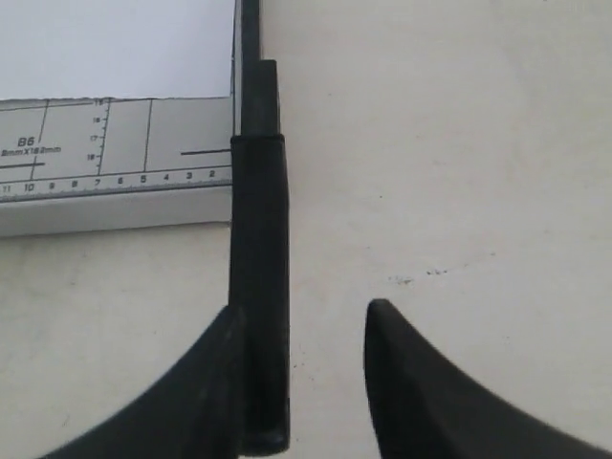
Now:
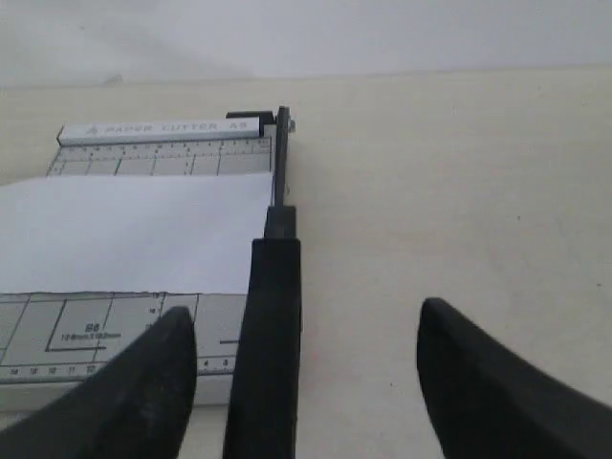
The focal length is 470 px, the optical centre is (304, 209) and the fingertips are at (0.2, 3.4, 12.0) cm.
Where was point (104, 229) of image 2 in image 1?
[28, 27]
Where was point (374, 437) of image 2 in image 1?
[362, 250]
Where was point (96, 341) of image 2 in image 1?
[32, 157]
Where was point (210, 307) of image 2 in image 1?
[168, 115]
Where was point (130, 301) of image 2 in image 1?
[68, 110]
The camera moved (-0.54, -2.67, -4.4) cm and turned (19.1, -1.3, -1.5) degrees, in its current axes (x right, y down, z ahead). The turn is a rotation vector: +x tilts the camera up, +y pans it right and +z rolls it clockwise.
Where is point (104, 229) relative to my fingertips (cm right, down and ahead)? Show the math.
Match in image 1: (28, 27)
Lens distortion: small
With the camera's turn undone = (28, 27) rotated by (-19.1, 1.3, 1.5) degrees = (63, 187)
Shift in y = 187 - 229 = -42 px
Pixels from centre = 187 - 209 = -22 px
Depth = (focal length * move down - pixels from centre * move ahead) / shift = (470 * (-2.67) - (-22) * (-4.4)) / (-42) = (-1254.9 - 96.8) / (-42) = -1351.7 / (-42) = 32.2 cm
Right of the camera = (x - centre x) * depth / focal length = (104 - 304) * 32.2 / 470 = -13.7 cm
Down from the camera = (y - centre y) * depth / focal length = (229 - 209) * 32.2 / 470 = 1.4 cm
Offset = (right, down, depth) - fingertips = (-13.7, 1.4, 32.2) - (0.2, 3.4, 12.0) = (-13.9, -2.0, 20.2) cm
Between the fingers? no
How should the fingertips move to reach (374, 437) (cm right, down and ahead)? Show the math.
Match in image 1: (362, 250)
Lens distortion: small, but the shift is too small to rely on once the turn is undone
Depth: about 25.4 cm
Right of the camera = (x - centre x) * depth / focal length = (374 - 304) * 25.4 / 470 = 3.8 cm
Down from the camera = (y - centre y) * depth / focal length = (437 - 209) * 25.4 / 470 = 12.3 cm
Offset = (right, down, depth) - fingertips = (3.8, 12.3, 25.4) - (0.2, 3.4, 12.0) = (3.6, 8.9, 13.4) cm
Between the fingers? no
